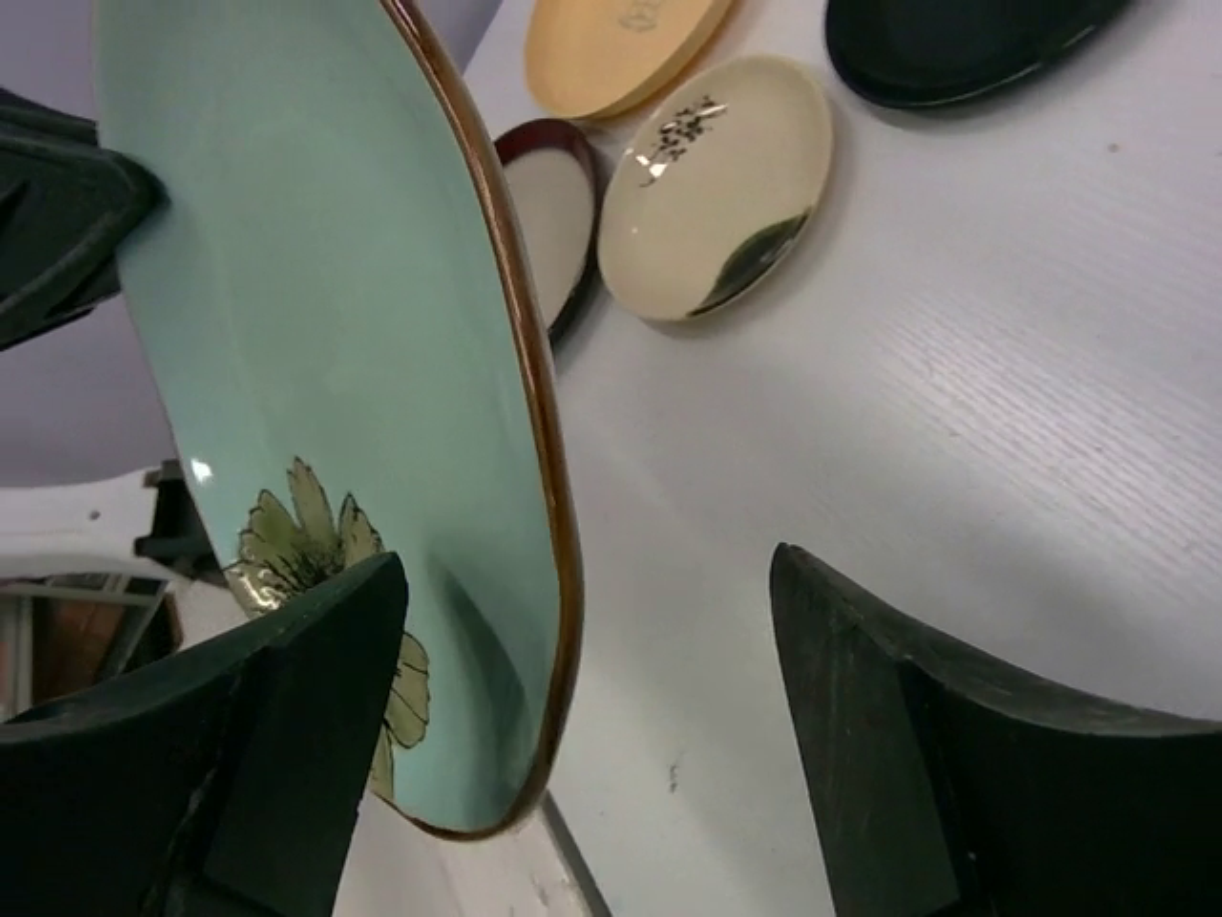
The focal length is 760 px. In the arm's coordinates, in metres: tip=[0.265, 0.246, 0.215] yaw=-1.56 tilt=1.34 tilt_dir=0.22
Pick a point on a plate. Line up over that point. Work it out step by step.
Plate: pixel (715, 190)
Where the gripper would land: (588, 561)
Error right in the picture ≈ -0.076 m, after correcting for the viewing angle (in raw pixels, the point is right of the landing spot)
Error up in the picture ≈ 0.258 m
Picture right, in the arm's axes = (cos(yaw), sin(yaw)) = (cos(-1.56), sin(-1.56)) = (0.011, -1.000)
Picture up, in the arm's axes = (-sin(yaw), cos(yaw)) = (1.000, 0.011)
Move = error right · picture right + error up · picture up = -0.076 · (0.011, -1.000) + 0.258 · (1.000, 0.011) = (0.257, 0.079) m
Target = tip + move = (0.265, 0.246) + (0.257, 0.079) = (0.522, 0.325) m
Distance to move = √(0.257² + 0.079²) = 0.269 m
Already lined up (within 0.02 m)? 0.269 ≥ 0.02, so no
